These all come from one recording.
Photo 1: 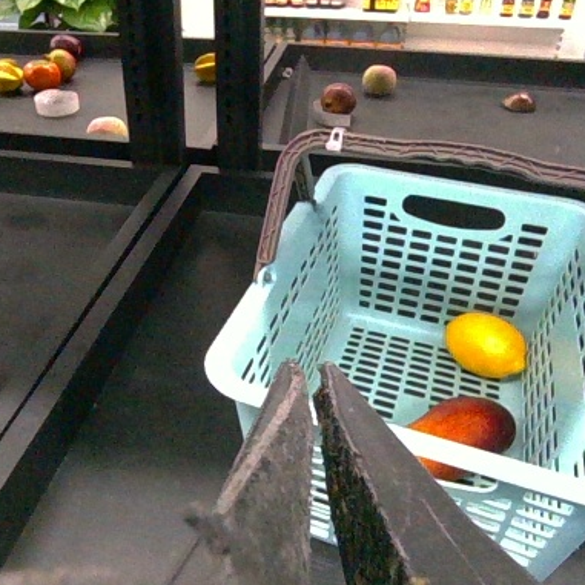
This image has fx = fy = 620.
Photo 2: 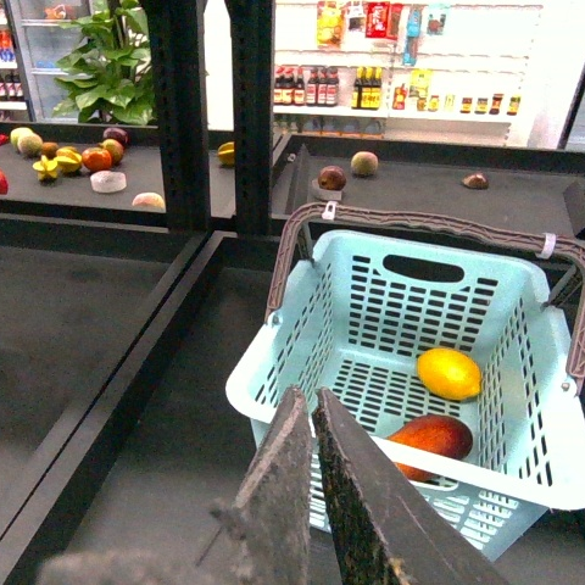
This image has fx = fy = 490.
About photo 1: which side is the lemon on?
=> Right.
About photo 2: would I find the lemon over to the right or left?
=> Right.
